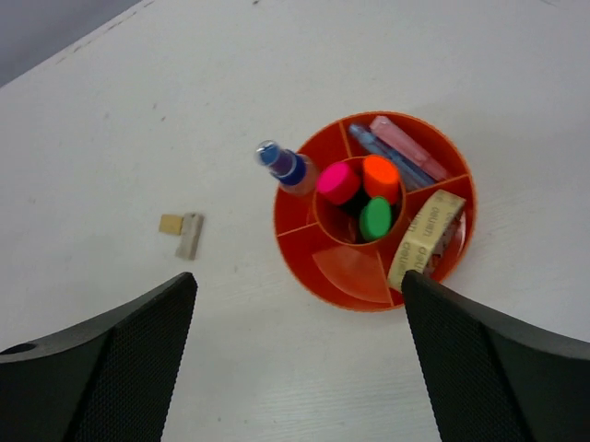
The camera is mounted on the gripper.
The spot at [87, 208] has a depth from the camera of 0.507 m.
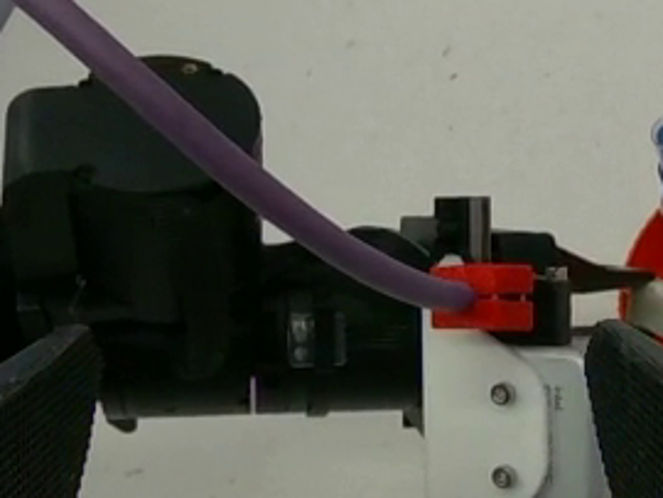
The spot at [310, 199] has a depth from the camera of 0.680 m.
